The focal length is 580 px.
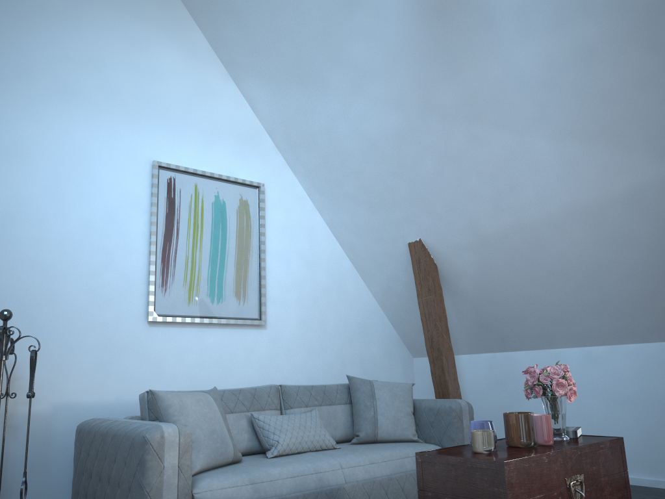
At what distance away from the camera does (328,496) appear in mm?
3176

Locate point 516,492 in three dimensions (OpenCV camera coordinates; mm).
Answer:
(653, 861, 2044)

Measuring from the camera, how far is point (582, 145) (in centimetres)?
347

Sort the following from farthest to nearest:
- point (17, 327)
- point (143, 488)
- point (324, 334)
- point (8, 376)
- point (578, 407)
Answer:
point (324, 334)
point (578, 407)
point (17, 327)
point (8, 376)
point (143, 488)

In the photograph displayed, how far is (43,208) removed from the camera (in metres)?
3.74

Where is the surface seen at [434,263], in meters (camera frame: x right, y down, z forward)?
(0.83, 0.11, 4.72)

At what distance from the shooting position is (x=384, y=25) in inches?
149

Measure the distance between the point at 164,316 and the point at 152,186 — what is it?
3.12 ft

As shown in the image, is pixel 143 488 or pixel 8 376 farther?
pixel 8 376

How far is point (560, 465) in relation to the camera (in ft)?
7.37

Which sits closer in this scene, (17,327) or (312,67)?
(17,327)

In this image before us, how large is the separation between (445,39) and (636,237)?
5.64 feet

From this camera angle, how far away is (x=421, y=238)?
4674 millimetres

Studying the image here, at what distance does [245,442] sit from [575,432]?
1.92m

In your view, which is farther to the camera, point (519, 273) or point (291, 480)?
point (519, 273)

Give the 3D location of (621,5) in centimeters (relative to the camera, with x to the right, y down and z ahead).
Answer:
(148, -125, 294)

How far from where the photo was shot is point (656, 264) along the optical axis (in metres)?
3.63

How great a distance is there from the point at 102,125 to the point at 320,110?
1615 millimetres

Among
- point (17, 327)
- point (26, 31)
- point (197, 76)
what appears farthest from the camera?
point (197, 76)

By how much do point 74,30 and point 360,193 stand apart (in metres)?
2.44

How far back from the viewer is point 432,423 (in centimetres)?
407

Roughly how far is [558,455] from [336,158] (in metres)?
3.04

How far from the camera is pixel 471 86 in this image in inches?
145
